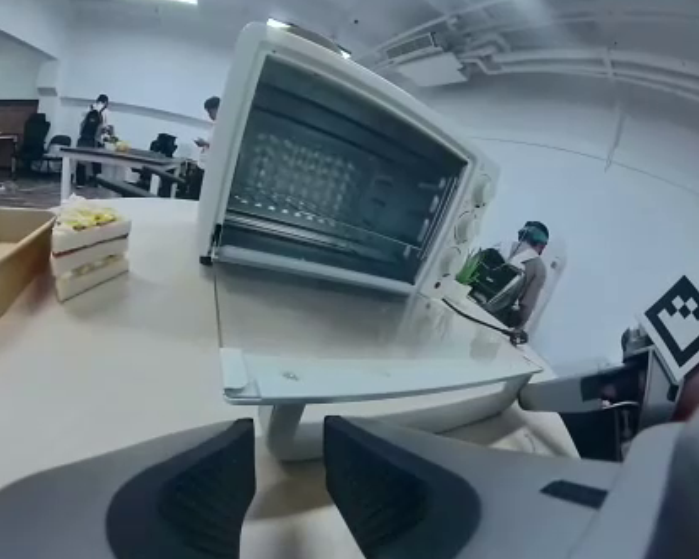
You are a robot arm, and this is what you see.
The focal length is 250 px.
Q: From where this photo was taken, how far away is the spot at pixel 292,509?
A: Roughly 93mm
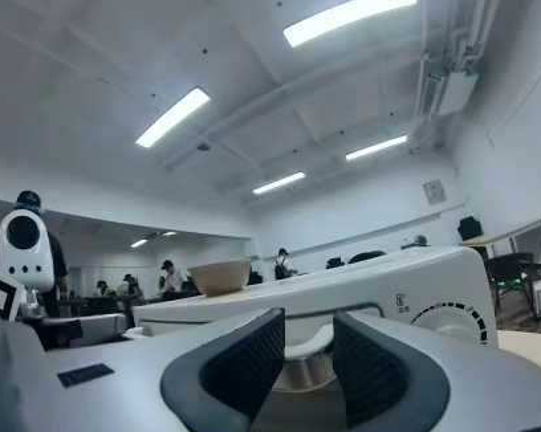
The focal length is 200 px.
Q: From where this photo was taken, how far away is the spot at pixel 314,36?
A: Roughly 1338mm
